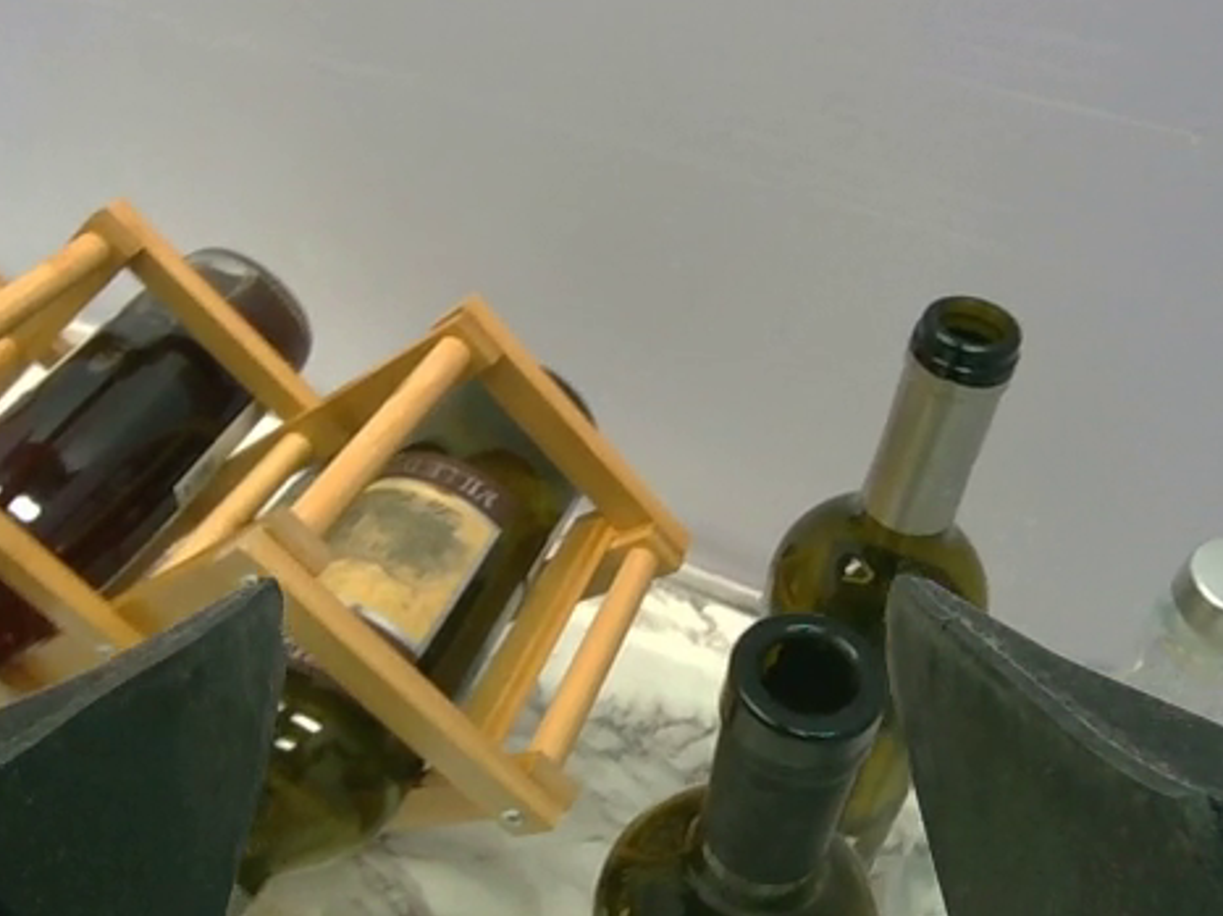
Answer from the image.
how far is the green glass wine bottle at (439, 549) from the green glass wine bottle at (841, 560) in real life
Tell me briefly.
Estimated: 13.3 cm.

